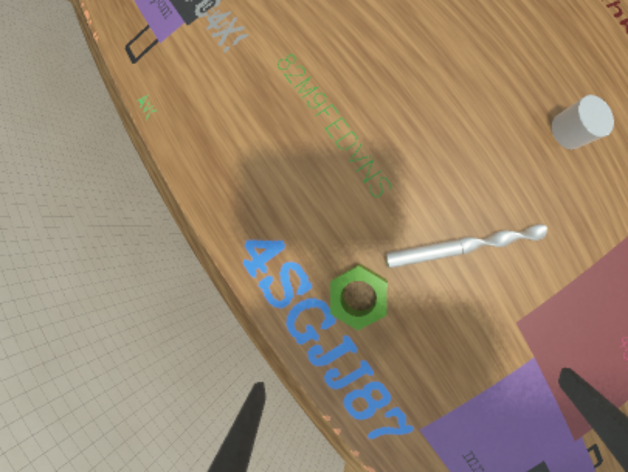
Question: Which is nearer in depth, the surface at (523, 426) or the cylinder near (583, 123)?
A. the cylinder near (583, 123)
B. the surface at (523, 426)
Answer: A

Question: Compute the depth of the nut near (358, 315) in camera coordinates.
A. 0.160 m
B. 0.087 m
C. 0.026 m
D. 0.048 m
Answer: A

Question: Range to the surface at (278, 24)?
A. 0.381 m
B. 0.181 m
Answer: B

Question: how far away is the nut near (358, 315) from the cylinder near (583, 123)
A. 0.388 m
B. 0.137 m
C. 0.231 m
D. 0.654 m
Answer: B

